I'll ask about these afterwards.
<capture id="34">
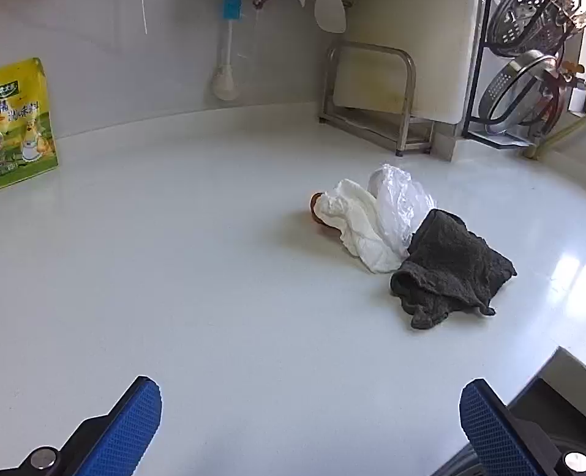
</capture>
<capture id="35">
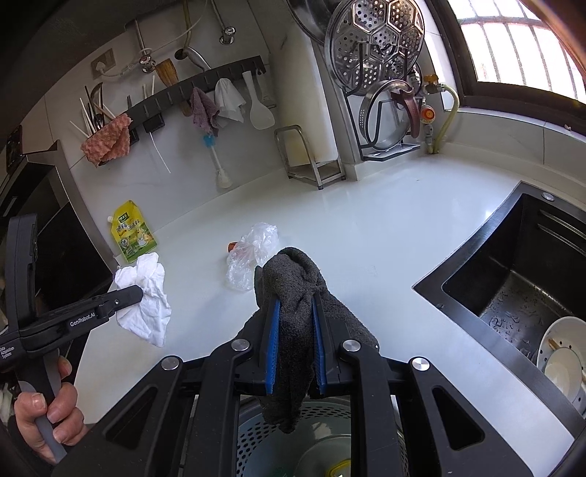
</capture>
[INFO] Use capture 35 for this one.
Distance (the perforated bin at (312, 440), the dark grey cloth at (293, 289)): 39 centimeters
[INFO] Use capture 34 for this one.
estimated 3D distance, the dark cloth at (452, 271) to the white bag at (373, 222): 8 centimeters
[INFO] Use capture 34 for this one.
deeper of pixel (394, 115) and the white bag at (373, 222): pixel (394, 115)
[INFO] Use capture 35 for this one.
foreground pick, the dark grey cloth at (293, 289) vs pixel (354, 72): the dark grey cloth at (293, 289)
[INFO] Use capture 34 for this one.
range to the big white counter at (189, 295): 26 centimeters
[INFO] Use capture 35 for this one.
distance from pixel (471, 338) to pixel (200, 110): 69 centimeters
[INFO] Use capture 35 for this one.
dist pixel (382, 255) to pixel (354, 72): 39 centimeters
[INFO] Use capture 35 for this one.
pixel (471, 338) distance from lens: 14 centimeters
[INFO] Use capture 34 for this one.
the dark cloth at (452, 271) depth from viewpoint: 28 centimeters
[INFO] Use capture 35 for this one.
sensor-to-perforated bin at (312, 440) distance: 31 centimeters
